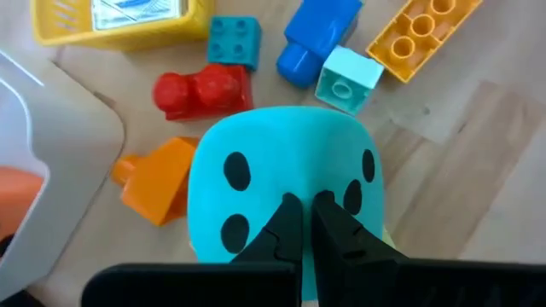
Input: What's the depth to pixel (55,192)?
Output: 7.4 inches.
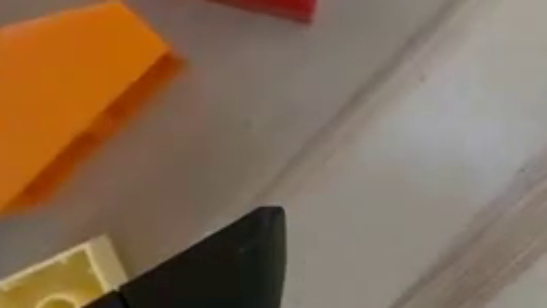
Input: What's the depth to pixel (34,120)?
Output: 7.5 inches.
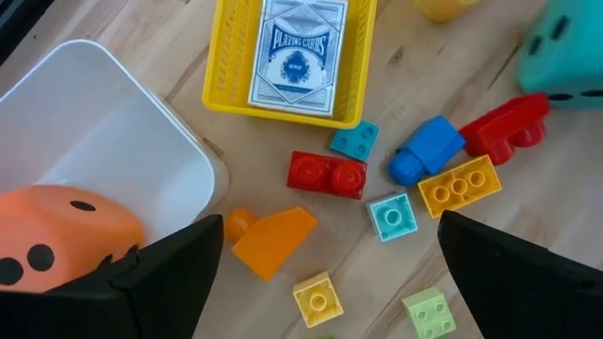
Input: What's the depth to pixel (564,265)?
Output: 2.6 inches.
